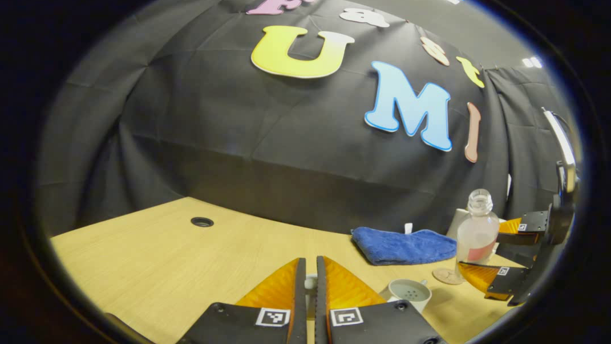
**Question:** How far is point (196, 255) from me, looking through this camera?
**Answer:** Roughly 240 mm

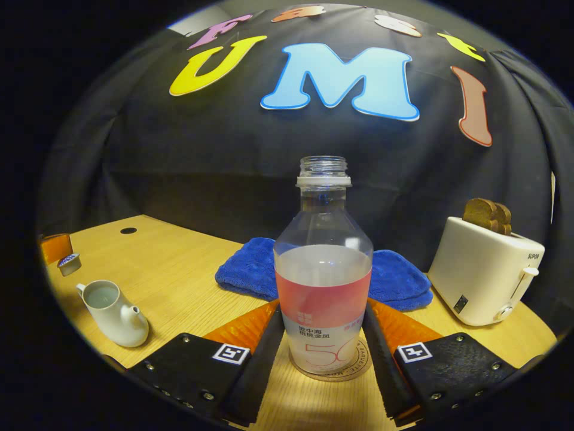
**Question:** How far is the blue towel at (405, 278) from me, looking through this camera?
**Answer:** Roughly 239 mm

